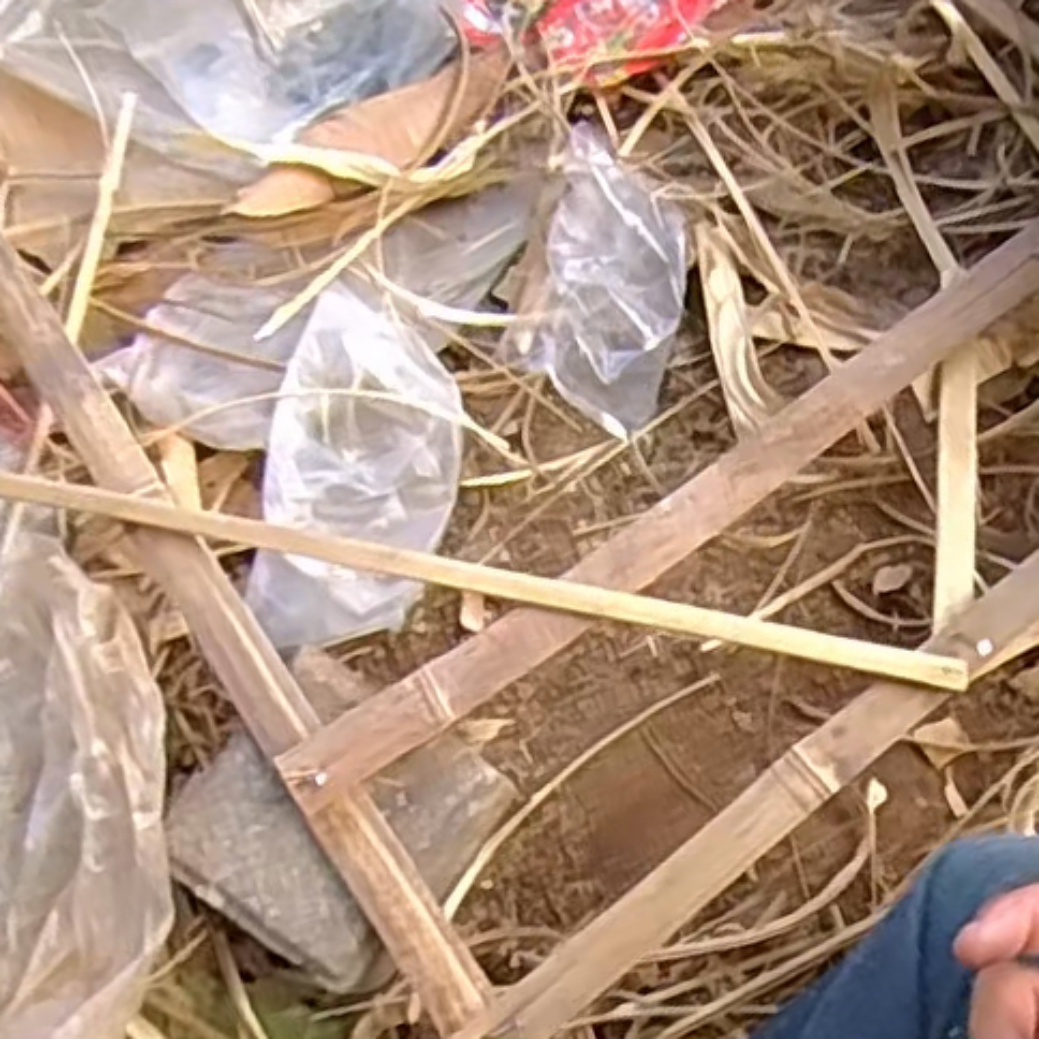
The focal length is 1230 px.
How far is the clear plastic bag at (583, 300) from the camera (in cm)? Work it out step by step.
Endpoints: (579, 123), (628, 437)
Real size ~ 14.7 cm
Size in pixels = sqrt((628 - 579)**2 + (437 - 123)**2) = 318 px
Distance = focal length * real size / size in pixels = 1230 * 14.7 / 318 = 56.9 cm
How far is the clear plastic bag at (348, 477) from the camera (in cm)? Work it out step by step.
Endpoints: (357, 280), (306, 648)
Real size ~ 16.5 cm
Size in pixels = sqrt((357 - 306)**2 + (648 - 280)**2) = 372 px
Distance = focal length * real size / size in pixels = 1230 * 16.5 / 372 = 54.6 cm
